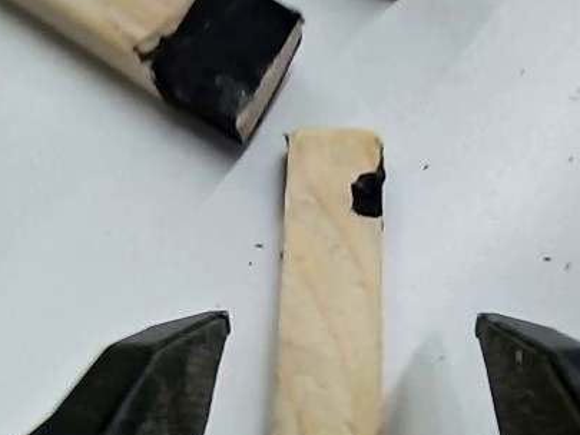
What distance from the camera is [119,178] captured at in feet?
0.425

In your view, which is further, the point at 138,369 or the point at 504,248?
the point at 504,248

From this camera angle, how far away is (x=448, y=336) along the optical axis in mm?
108

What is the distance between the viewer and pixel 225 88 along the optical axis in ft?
0.404

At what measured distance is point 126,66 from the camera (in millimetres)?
131

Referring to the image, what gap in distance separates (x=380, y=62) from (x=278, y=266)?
7.1cm

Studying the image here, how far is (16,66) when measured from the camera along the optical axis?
14.3cm

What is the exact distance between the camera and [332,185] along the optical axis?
116mm

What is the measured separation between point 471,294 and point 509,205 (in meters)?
0.029

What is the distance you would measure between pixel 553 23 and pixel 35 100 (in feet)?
0.521

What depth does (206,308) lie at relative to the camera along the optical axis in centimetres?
11.6

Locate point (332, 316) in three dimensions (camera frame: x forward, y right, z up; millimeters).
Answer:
(103, 10, -24)

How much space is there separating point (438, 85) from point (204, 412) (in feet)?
0.373

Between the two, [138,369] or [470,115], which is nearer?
[138,369]

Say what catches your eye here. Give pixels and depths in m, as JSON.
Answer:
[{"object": "short crossbar", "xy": [328, 379], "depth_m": 0.097}]

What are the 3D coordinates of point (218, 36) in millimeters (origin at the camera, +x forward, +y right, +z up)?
(128, -18, 47)

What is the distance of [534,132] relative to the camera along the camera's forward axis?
0.129 meters

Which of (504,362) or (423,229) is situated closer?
(504,362)
